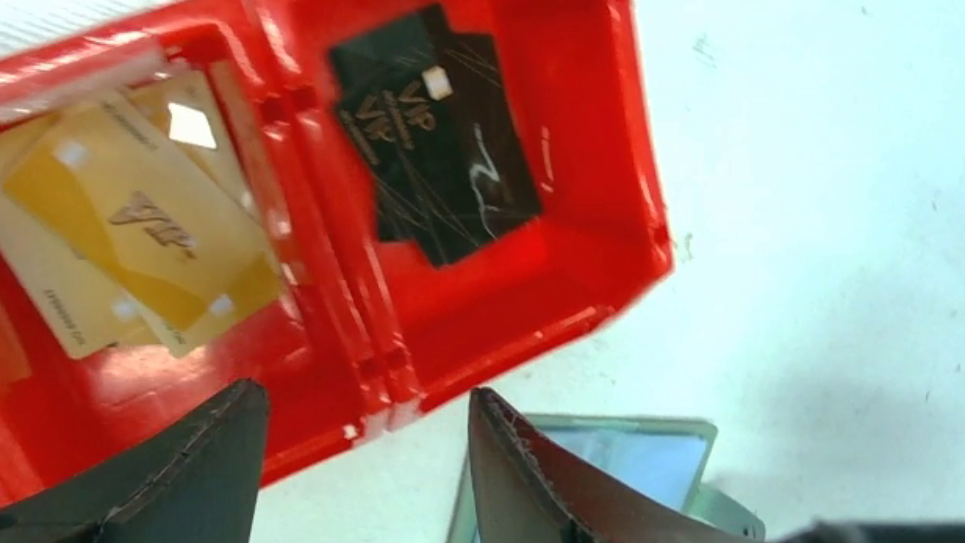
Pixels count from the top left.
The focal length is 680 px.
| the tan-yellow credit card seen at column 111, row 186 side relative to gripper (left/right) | left |
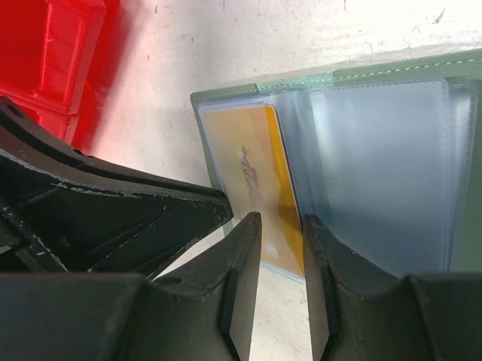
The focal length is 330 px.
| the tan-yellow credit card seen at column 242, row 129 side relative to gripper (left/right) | left |
